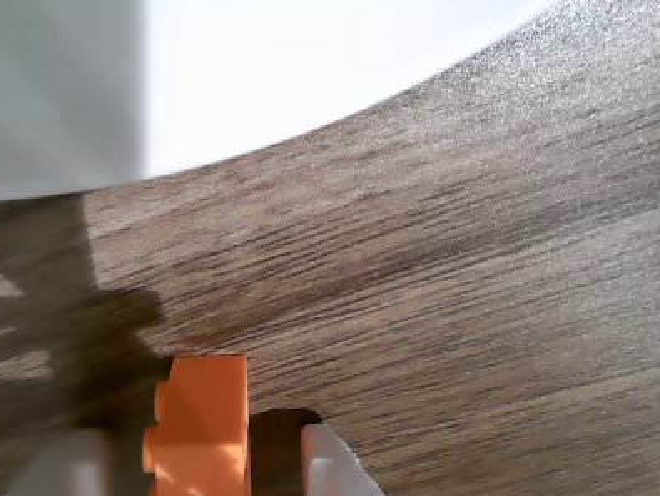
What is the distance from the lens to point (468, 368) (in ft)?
0.33

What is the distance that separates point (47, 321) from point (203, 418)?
3.0 centimetres

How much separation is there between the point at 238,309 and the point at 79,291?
25mm

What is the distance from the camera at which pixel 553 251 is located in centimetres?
9.5

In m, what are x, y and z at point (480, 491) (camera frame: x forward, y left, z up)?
(0.109, -0.026, -0.043)

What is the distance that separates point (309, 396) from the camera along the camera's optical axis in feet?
0.32

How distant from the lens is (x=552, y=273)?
9.6 centimetres

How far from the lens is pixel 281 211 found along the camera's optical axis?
0.09 m

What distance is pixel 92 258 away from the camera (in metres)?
0.08

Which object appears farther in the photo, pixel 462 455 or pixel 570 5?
pixel 462 455

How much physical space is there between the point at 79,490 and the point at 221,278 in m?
0.04

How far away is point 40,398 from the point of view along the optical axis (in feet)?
0.30

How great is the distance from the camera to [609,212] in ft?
0.31

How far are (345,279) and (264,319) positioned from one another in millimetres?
14

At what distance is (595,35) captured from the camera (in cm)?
8.4

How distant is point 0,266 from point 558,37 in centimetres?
8.6

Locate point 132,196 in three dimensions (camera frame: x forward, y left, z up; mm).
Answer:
(82, 29, 8)

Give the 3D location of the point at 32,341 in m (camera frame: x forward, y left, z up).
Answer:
(0.088, 0.048, -0.015)

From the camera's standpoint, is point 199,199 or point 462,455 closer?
point 199,199
